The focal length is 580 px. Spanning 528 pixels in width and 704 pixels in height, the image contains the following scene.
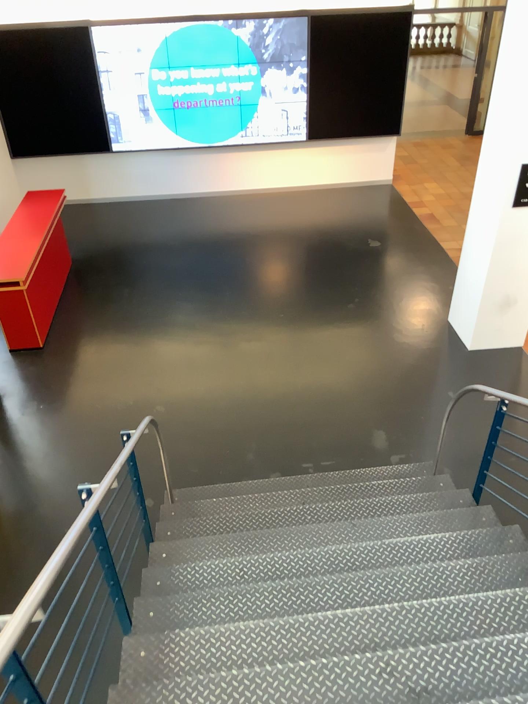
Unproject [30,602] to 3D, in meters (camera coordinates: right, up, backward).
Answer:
(-0.60, -0.66, -1.49)

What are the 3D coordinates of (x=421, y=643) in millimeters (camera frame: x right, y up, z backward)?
(657, -1244, -2426)

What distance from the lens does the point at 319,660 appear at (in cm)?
232

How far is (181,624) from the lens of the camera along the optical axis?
2668 millimetres

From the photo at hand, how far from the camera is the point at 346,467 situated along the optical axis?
495 centimetres

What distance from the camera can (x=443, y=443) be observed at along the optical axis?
431cm

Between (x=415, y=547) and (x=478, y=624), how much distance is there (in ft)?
2.48

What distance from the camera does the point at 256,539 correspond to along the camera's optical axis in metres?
3.57

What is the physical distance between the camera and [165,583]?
10.1ft

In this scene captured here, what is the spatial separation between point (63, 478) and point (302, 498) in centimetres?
206

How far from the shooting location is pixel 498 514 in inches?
141

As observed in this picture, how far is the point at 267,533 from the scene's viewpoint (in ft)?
11.9

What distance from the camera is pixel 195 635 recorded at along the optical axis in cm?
256

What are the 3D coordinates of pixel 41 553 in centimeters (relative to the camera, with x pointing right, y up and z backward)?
(-170, -160, -448)

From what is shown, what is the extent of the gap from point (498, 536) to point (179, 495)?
2389 mm
